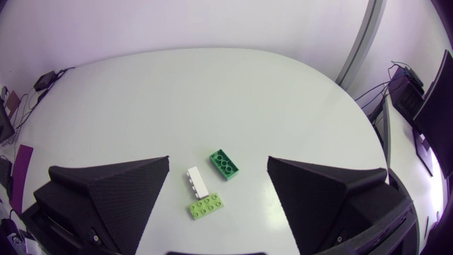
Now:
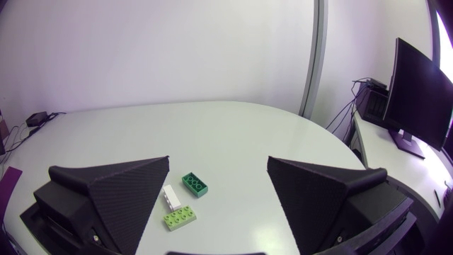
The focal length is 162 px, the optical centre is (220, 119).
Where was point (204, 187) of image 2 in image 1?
[235, 171]
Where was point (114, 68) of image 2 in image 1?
[126, 13]
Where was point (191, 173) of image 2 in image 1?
[220, 151]
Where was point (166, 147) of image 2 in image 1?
[190, 110]
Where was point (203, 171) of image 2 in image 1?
[234, 146]
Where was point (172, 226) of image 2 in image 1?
[197, 217]
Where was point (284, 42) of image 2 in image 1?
[332, 0]
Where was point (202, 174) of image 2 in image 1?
[233, 151]
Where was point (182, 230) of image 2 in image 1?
[208, 220]
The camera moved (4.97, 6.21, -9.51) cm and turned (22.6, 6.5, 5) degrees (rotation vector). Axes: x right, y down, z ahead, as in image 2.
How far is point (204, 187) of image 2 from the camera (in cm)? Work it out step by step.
Same point in image 1: (235, 171)
Lens distortion: too large to triangulate
Depth by eye ~ 35.3 cm
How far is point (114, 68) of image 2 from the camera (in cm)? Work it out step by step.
Same point in image 1: (126, 13)
Lens distortion: too large to triangulate
Depth by eye ~ 66.9 cm
